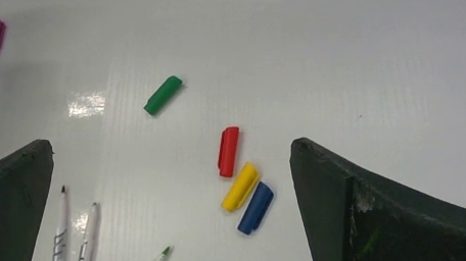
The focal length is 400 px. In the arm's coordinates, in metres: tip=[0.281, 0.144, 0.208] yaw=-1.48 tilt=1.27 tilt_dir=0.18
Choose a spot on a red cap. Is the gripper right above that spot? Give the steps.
Red cap: pixel (231, 135)
Spot straight below the gripper: (243, 206)
Error right in the image ~ -0.005 m
Error up in the image ~ 0.057 m
Image right, in the arm's axes = (cos(yaw), sin(yaw)) = (cos(-1.48), sin(-1.48)) = (0.091, -0.996)
Image up, in the arm's axes = (-sin(yaw), cos(yaw)) = (0.996, 0.091)
Move = error right * image right + error up * image up = -0.005 * (0.091, -0.996) + 0.057 * (0.996, 0.091) = (0.056, 0.010) m
Target = tip + move = (0.281, 0.144) + (0.056, 0.010) = (0.337, 0.154) m
Length of the move = sqrt(0.056**2 + 0.010**2) = 0.057 m
Lined up (within 0.02 m)? 0.057 >= 0.02, so no
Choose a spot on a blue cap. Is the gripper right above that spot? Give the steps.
Blue cap: pixel (263, 196)
Spot straight below the gripper: (243, 206)
Error right in the image ~ 0.017 m
Error up in the image ~ 0.006 m
Image right, in the arm's axes = (cos(yaw), sin(yaw)) = (cos(-1.48), sin(-1.48)) = (0.091, -0.996)
Image up, in the arm's axes = (-sin(yaw), cos(yaw)) = (0.996, 0.091)
Move = error right * image right + error up * image up = 0.017 * (0.091, -0.996) + 0.006 * (0.996, 0.091) = (0.008, -0.016) m
Target = tip + move = (0.281, 0.144) + (0.008, -0.016) = (0.289, 0.128) m
Length of the move = sqrt(0.008**2 + (-0.016)**2) = 0.018 m
Lined up (within 0.02 m)? 0.018 < 0.02, so yes
